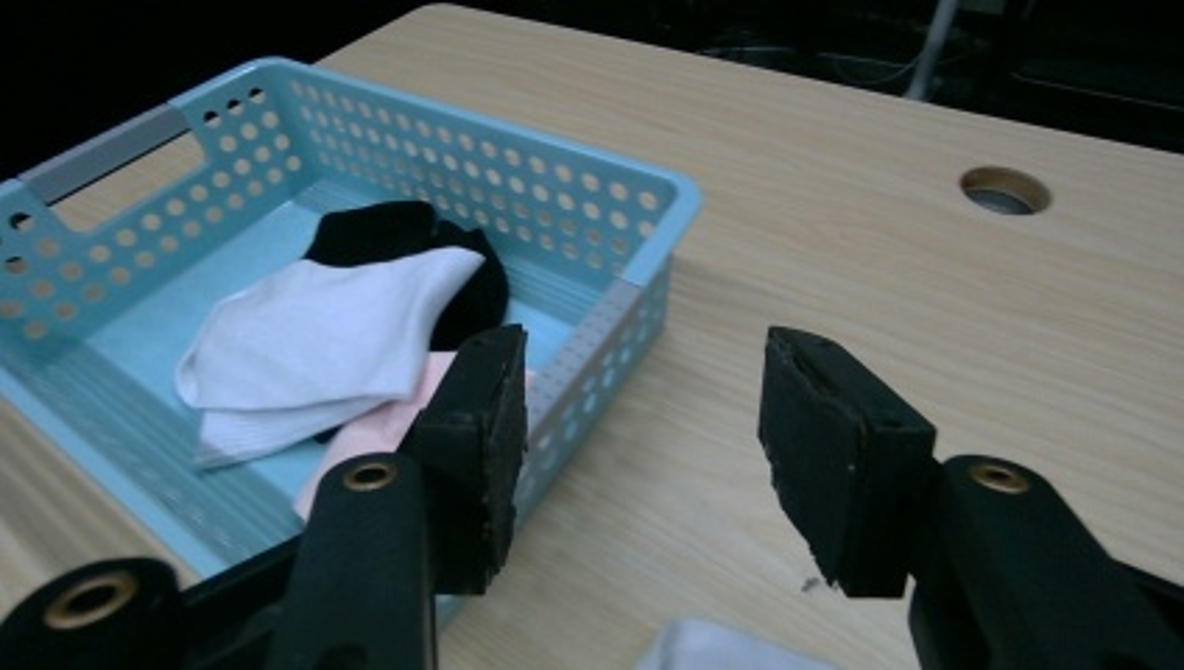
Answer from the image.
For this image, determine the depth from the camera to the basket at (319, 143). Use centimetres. The camera is 38.3 cm from the basket at (319, 143).
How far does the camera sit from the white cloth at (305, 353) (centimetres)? Looks like 26.8 cm.
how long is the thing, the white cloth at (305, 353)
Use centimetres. close to 14.4 cm
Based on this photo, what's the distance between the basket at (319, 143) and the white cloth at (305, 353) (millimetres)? Roughly 180 mm in a straight line.
